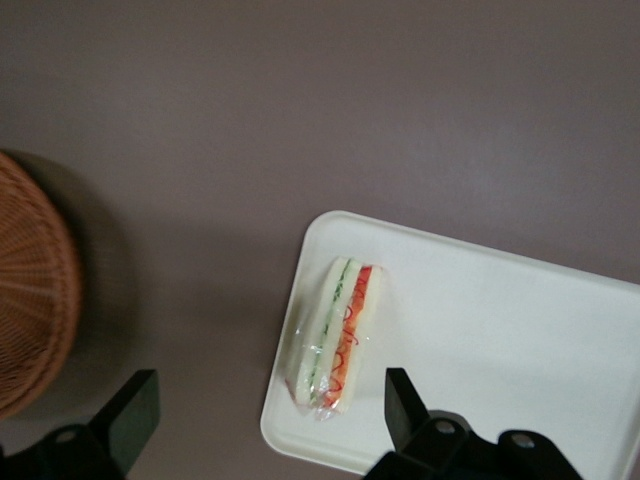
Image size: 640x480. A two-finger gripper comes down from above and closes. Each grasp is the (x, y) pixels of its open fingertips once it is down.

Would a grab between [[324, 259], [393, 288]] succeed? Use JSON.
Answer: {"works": false, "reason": "slips"}

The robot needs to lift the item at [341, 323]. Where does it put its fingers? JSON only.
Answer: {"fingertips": [[298, 319], [376, 348]]}

